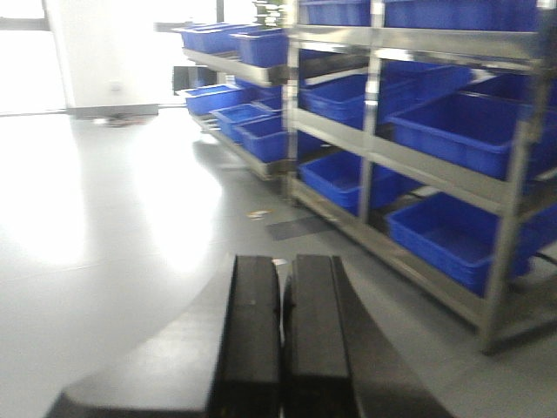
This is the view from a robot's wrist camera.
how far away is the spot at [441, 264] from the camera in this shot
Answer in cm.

152.5cm

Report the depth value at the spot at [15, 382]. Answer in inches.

49.5in

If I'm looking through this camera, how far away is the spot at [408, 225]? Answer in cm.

177.7cm

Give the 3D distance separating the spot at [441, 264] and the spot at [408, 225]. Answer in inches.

11.0in

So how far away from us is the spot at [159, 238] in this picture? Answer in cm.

208.7cm

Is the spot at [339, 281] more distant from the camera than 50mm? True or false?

true

